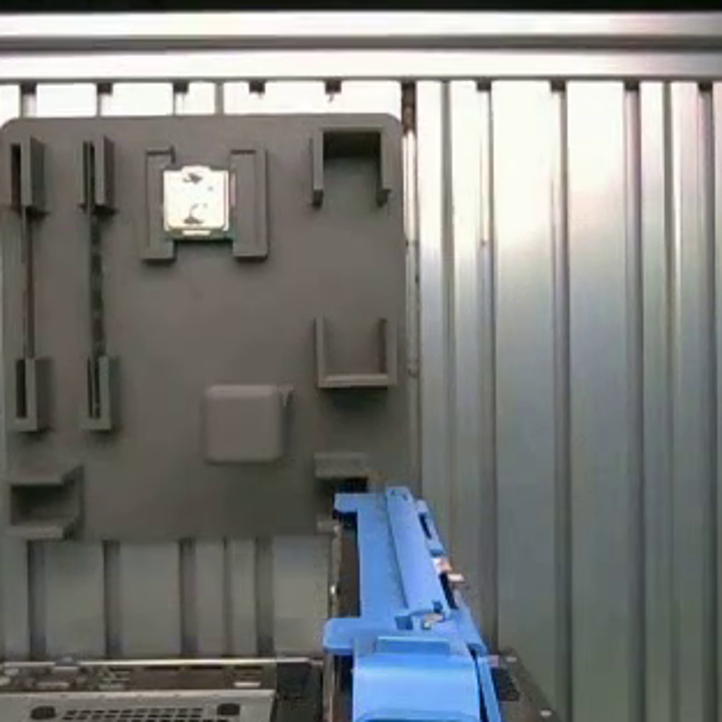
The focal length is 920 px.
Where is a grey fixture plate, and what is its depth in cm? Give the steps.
Position in the image: (199, 331)
Opposite edges: (202, 115), (208, 538)
Size in pixels = sqrt((208 - 202)^2 + (538 - 115)^2) = 423 px
Physical size: about 21.7 cm
Distance from the camera = focal length * physical size / size in pixels = 920 * 21.7 / 423 = 47.2 cm
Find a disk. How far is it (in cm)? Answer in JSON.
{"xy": [397, 598], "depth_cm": 17.2}
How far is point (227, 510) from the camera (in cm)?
47.2
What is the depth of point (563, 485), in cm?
48.7
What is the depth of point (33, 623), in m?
0.48
